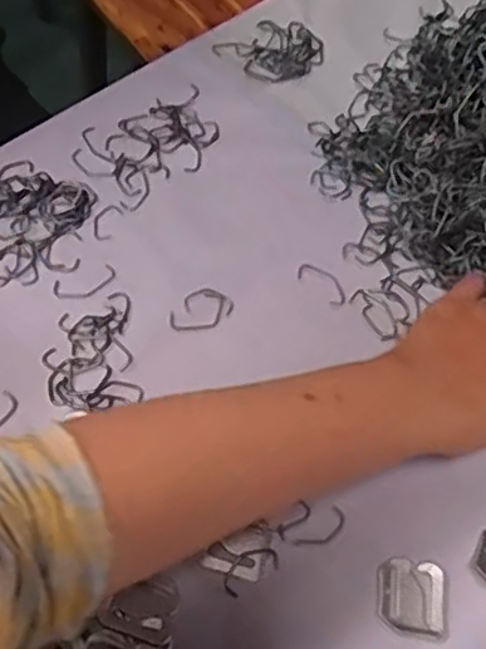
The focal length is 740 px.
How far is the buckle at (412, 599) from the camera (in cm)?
39.9
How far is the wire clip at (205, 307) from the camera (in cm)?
48.3
